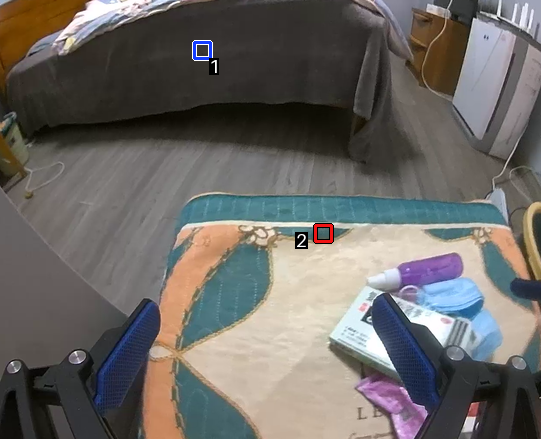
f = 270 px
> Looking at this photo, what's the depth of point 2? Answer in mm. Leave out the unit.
316
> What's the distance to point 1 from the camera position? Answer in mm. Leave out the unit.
671
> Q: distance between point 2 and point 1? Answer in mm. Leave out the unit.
697
